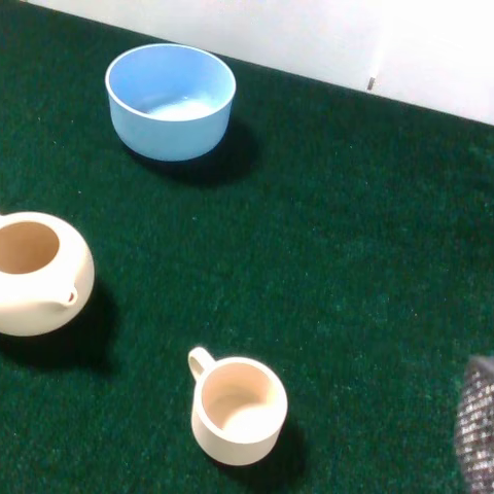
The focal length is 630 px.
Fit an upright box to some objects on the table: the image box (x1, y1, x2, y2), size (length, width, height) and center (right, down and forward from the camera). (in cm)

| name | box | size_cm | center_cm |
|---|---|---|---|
| beige cup | [188, 347, 287, 465] | [6.5, 5.7, 4.1] | [-0.8, 10.1, 39.0] |

